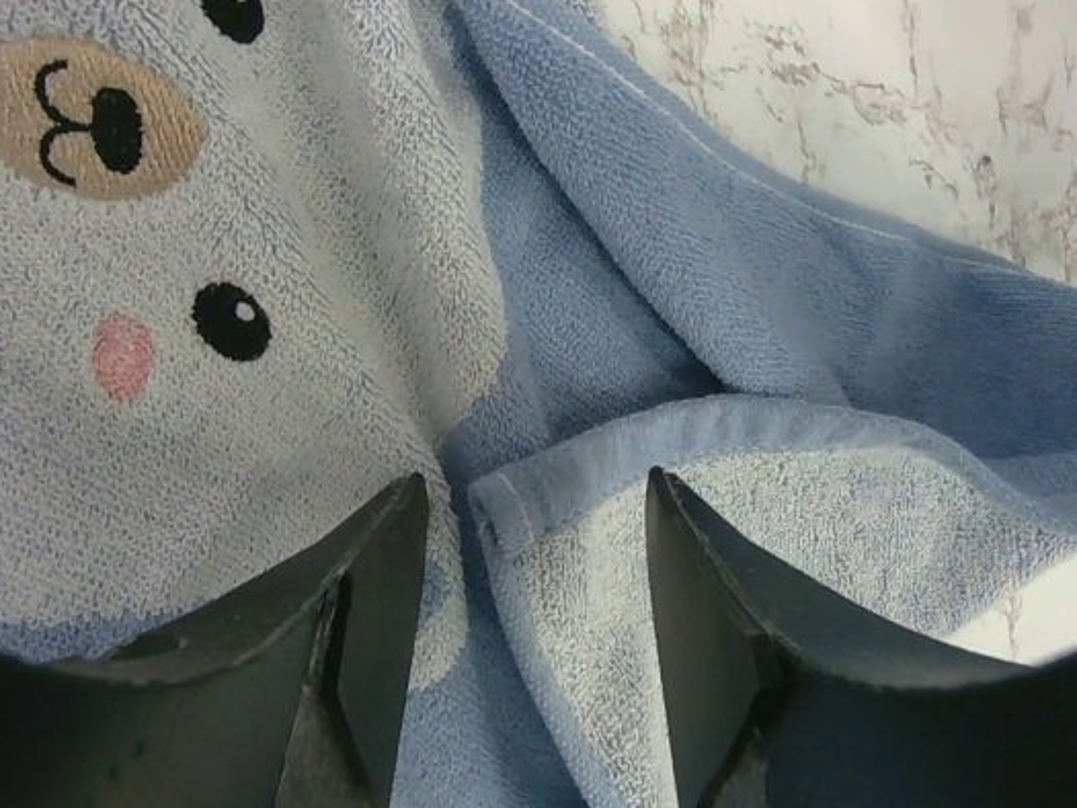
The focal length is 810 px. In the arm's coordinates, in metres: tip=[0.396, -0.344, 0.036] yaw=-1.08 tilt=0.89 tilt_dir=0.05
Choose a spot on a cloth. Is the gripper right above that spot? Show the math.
Cloth: at (286, 202)
Spot straight below the gripper: (525, 485)
Error right in the picture ≈ -0.039 m
Error up in the picture ≈ 0.053 m
Picture right, in the arm's axes = (cos(yaw), sin(yaw)) = (cos(-1.08), sin(-1.08)) = (0.471, -0.882)
Picture up, in the arm's axes = (-sin(yaw), cos(yaw)) = (0.882, 0.471)
Move = error right × picture right + error up × picture up = -0.039 × (0.471, -0.882) + 0.053 × (0.882, 0.471) = (0.028, 0.059) m
New position = tip + move = (0.396, -0.344) + (0.028, 0.059) = (0.424, -0.285) m
Length of the move = √(0.028² + 0.059²) = 0.065 m
Lined up (within 0.02 m)? 0.065 ≥ 0.02, so no
